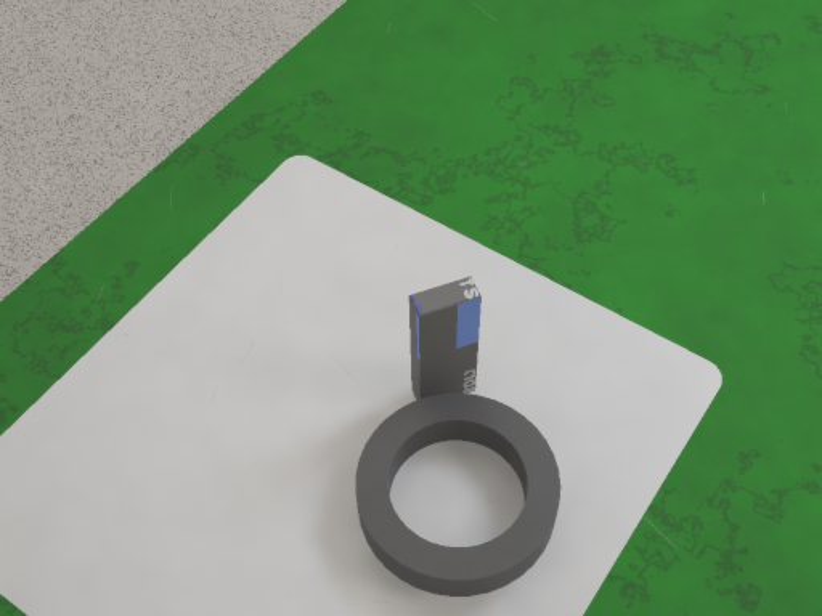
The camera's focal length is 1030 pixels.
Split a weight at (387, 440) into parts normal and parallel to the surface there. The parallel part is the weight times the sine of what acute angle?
0°.
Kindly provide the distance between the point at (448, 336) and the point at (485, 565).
12.3 cm.
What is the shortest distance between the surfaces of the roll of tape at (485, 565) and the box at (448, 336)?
0.6 cm.
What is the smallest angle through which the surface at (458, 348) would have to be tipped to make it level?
90°.
